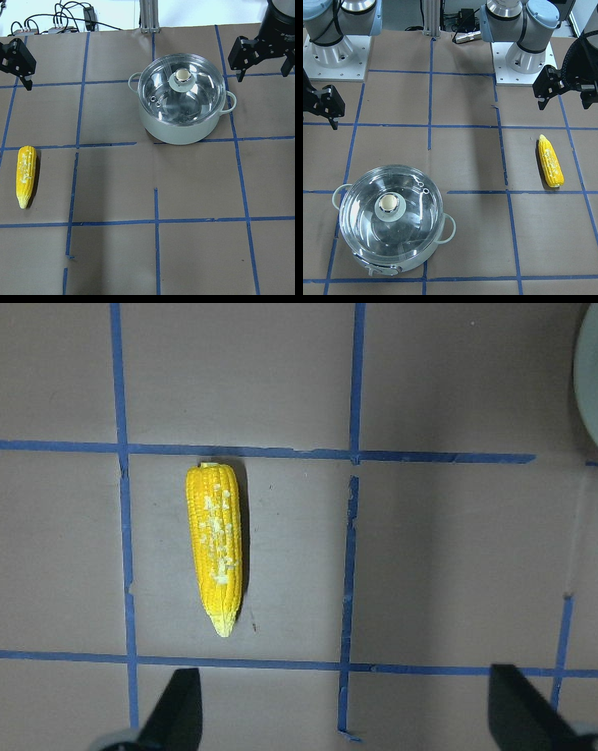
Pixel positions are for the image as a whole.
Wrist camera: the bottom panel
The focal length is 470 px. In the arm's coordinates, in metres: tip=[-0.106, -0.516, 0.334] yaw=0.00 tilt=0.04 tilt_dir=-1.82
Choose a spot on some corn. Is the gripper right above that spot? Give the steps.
Corn: pixel (218, 546)
Spot straight below the gripper: (321, 514)
Gap right in the image ≈ -0.101 m
Gap up in the image ≈ -0.021 m
Image right, in the arm's axes = (cos(yaw), sin(yaw)) = (cos(0.00), sin(0.00)) = (1.000, 0.000)
Image up, in the arm's axes = (-sin(yaw), cos(yaw)) = (0.000, 1.000)
Move = gap right · image right + gap up · image up = -0.101 · (1.000, 0.000) + (-0.021) · (0.000, 1.000) = (-0.101, -0.021) m
Goal = tip + move = (-0.106, -0.516) + (-0.101, -0.021) = (-0.207, -0.537) m
Distance to move = √((-0.101)² + (-0.021)²) = 0.103 m
Lined up (within 0.02 m)? 0.103 ≥ 0.02, so no
